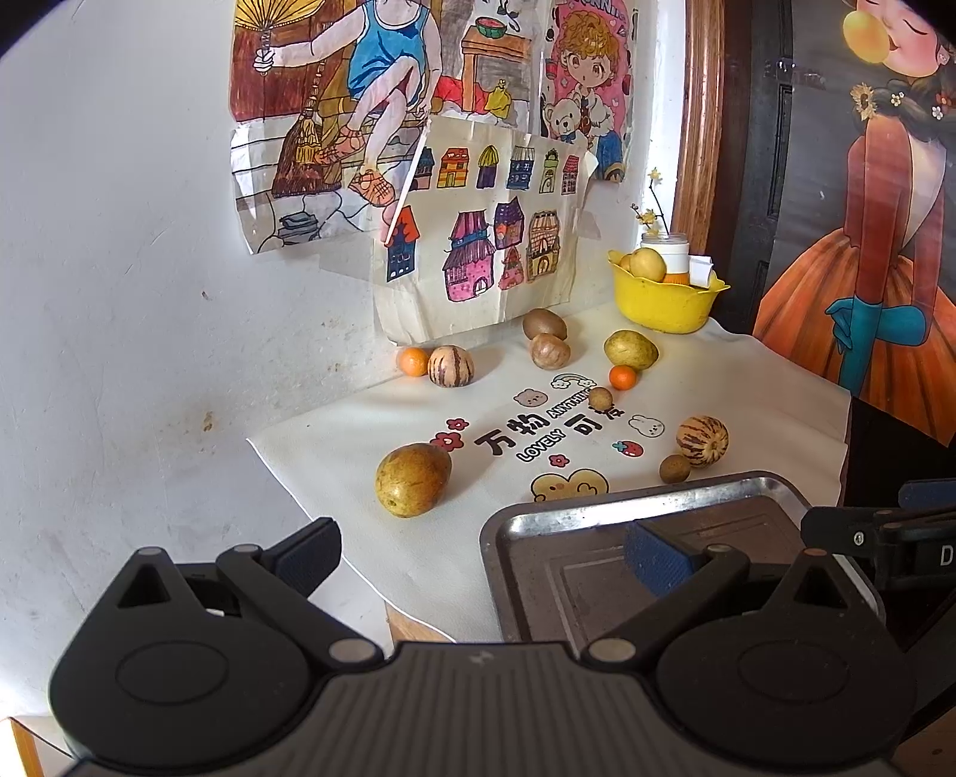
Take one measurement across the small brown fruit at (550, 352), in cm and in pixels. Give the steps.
True span ≈ 5.1 cm
Endpoints: (530, 352), (570, 352)
Apparent span = 570 - 530 = 40 px
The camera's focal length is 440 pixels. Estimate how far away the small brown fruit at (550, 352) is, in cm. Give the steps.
Depth = focal length · true span / apparent span = 440 · 5.1 / 40 = 56.1 cm
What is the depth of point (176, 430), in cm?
34.9
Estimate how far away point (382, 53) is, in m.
0.314
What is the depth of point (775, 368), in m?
0.622
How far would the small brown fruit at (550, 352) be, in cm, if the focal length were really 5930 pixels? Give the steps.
Depth = focal length · true span / apparent span = 5930 · 5.1 / 40 = 756.1 cm
